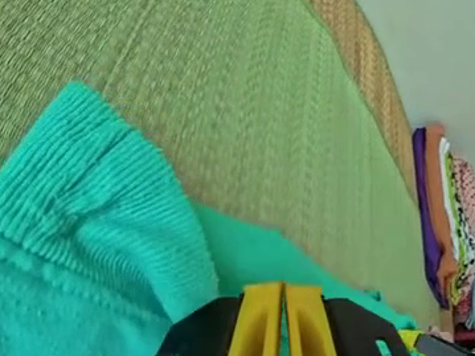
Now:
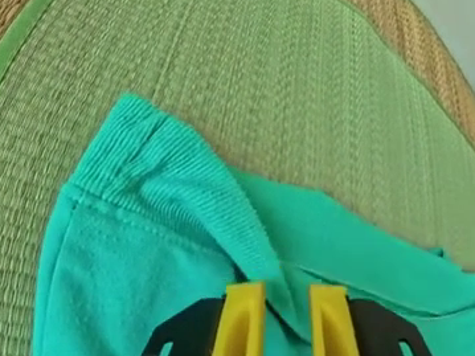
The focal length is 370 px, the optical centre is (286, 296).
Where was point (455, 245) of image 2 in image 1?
[385, 282]
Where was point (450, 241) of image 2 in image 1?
[381, 279]
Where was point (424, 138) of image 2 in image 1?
[367, 171]
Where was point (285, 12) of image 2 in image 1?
[258, 14]
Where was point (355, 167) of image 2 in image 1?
[307, 201]
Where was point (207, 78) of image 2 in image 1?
[169, 77]
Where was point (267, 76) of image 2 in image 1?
[234, 85]
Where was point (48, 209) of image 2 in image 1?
out of view
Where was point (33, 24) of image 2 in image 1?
out of view
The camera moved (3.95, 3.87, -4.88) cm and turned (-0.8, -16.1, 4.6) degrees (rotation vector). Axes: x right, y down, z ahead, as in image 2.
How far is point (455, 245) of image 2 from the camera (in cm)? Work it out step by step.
In image 1: (385, 282)
Lens distortion: too large to triangulate
Estimated depth ≈ 60.0 cm
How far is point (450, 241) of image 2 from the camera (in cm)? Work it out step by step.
In image 1: (381, 279)
Lens distortion: too large to triangulate
Estimated depth ≈ 58.5 cm
